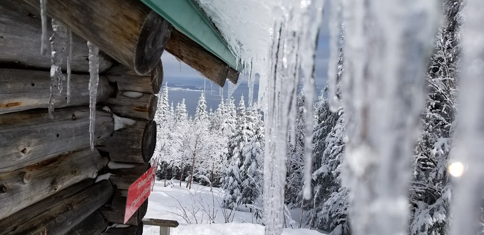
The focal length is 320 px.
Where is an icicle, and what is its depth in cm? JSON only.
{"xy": [93, 88], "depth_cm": 131.6}
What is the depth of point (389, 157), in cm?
56.7
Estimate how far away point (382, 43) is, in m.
0.554
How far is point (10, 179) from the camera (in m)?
1.378
